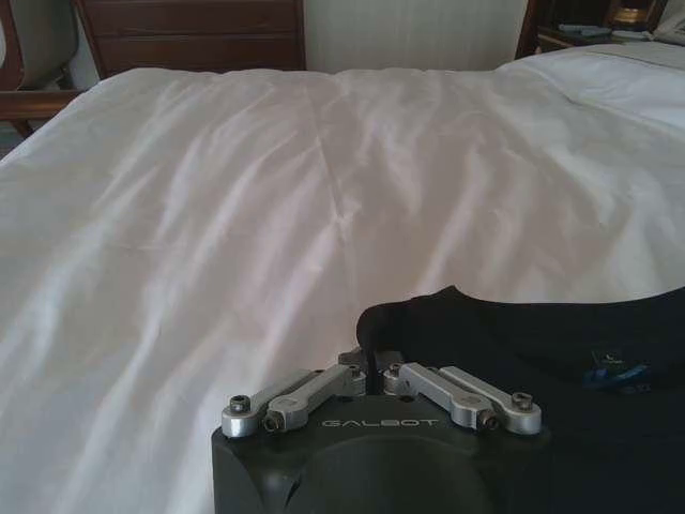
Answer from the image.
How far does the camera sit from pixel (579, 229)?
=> Approximately 19.3 in.
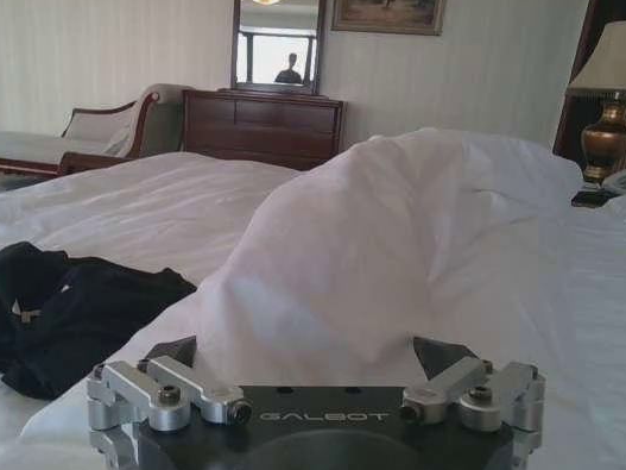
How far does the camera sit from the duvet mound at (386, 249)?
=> Approximately 10.5 in.
